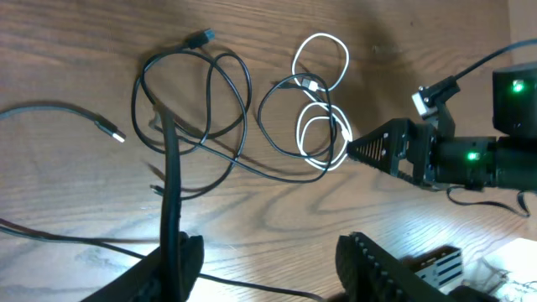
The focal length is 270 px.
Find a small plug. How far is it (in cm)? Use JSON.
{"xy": [109, 128], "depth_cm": 31.2}
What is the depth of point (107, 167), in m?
0.312
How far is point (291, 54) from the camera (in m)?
0.427
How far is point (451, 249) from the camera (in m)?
0.595
